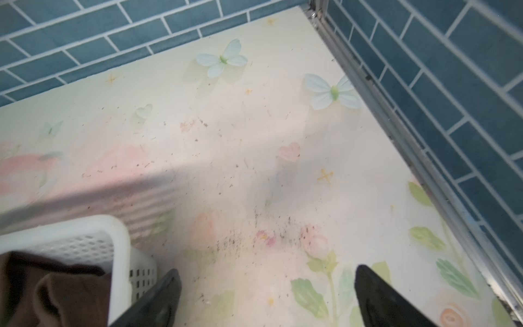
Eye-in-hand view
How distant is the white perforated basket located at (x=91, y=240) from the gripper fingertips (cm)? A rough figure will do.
22
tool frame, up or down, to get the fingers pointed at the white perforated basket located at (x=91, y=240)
down
